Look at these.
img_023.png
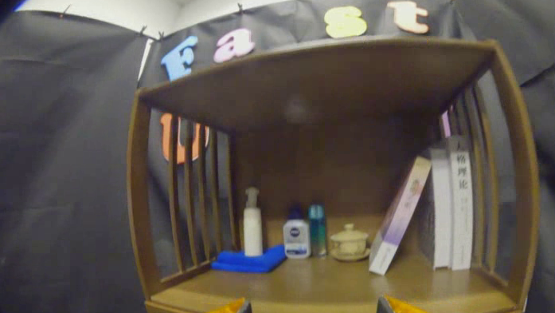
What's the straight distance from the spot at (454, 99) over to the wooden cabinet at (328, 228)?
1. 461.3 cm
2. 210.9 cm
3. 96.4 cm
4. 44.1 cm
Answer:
4
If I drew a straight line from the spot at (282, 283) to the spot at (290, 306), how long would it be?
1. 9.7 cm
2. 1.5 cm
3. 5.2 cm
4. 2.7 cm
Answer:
1
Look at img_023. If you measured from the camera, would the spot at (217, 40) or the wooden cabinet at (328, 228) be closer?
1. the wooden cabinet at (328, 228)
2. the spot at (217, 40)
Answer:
1
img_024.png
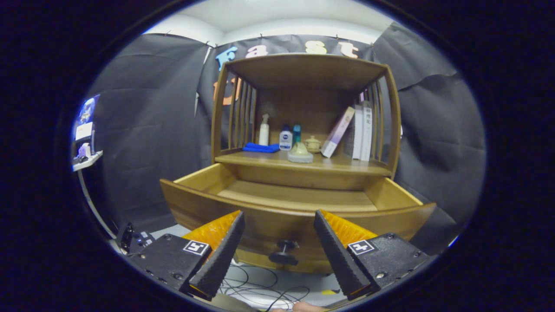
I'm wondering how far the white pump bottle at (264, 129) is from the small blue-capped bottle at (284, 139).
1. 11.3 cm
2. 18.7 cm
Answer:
1
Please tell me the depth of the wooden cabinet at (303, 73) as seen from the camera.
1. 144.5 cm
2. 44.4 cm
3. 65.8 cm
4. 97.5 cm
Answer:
2
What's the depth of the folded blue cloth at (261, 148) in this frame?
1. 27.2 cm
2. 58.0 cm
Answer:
2
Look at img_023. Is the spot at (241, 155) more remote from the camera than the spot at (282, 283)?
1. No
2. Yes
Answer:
2
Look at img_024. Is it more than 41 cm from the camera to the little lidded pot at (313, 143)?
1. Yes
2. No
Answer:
1
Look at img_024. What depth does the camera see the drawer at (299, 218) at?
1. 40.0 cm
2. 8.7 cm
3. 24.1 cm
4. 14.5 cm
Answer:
4
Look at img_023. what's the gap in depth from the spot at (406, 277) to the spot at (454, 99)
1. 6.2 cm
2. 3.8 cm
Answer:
1
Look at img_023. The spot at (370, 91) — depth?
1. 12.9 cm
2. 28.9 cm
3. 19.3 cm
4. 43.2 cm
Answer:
4
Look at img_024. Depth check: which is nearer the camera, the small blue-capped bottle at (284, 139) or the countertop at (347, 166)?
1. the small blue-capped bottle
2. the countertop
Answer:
2
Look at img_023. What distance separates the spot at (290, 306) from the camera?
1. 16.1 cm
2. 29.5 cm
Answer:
2
